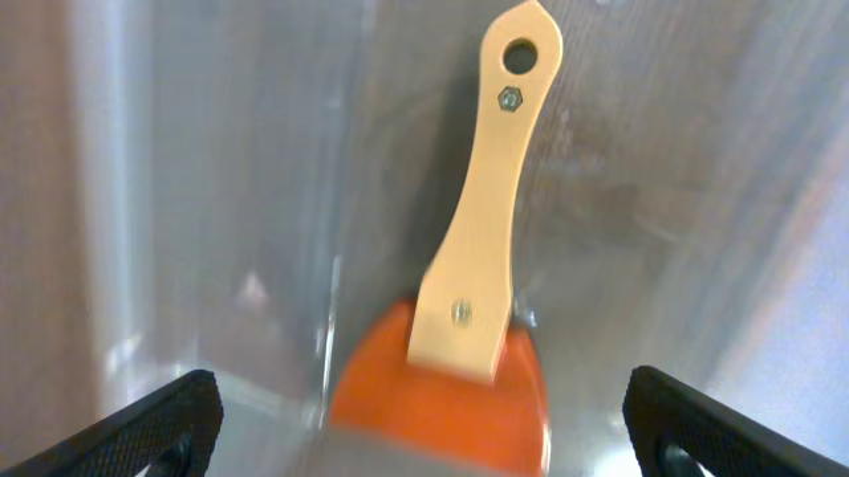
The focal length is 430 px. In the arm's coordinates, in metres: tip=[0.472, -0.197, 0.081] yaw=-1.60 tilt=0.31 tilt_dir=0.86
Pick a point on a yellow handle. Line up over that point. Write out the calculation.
Yellow handle: at (464, 305)
Going straight down, the gripper lands at: (465, 290)
Offset right in the image ≈ 0.000 m
Offset up in the image ≈ -0.005 m
Image right, in the arm's axes = (cos(yaw), sin(yaw)) = (cos(-1.60), sin(-1.60)) = (-0.029, -1.000)
Image up, in the arm's axes = (-sin(yaw), cos(yaw)) = (1.000, -0.029)
Move = offset right × image right + offset up × image up = 0.000 × (-0.029, -1.000) + (-0.005) × (1.000, -0.029) = (-0.005, 0.000) m
New position = tip + move = (0.472, -0.197) + (-0.005, 0.000) = (0.467, -0.197) m
Length of the move = √((-0.005)² + 0.000²) = 0.005 m
Lined up before moving (within 0.02 m)? 0.005 < 0.02, so yes
